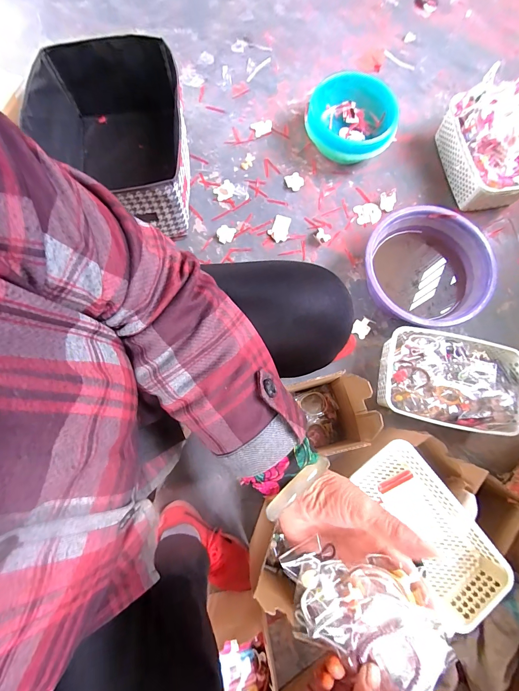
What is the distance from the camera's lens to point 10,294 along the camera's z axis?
0.14 meters

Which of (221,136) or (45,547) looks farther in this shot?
(221,136)

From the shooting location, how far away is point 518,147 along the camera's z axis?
74.1 cm

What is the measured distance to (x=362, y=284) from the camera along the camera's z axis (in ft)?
2.63

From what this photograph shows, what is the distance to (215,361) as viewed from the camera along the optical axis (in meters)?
0.26

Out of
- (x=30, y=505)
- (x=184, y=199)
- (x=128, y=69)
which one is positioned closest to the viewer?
(x=30, y=505)

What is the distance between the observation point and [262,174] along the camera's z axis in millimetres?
859

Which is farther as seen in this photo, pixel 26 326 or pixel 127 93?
pixel 127 93

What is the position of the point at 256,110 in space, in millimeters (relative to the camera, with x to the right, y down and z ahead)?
(-9, -693, 914)

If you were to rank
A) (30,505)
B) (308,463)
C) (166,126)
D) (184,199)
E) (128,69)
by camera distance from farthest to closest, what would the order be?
1. (166,126)
2. (128,69)
3. (184,199)
4. (308,463)
5. (30,505)

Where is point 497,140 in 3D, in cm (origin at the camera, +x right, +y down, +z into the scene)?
(56.7, -48.9, 74.0)

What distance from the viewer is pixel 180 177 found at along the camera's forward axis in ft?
2.17

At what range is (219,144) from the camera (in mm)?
887

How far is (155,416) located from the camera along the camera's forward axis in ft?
1.06

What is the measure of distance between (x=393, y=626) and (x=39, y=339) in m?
0.32

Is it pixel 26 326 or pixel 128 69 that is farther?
pixel 128 69

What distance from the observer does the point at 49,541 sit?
0.17m

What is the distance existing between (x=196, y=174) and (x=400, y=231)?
563 millimetres

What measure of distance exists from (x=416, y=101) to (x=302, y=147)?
16.11 inches

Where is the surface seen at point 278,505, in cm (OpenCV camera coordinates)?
(1.7, 13.6, 26.4)

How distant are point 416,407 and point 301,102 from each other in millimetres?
895

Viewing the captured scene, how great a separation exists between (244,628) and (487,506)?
497mm

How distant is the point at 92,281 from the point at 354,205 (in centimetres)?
83.1
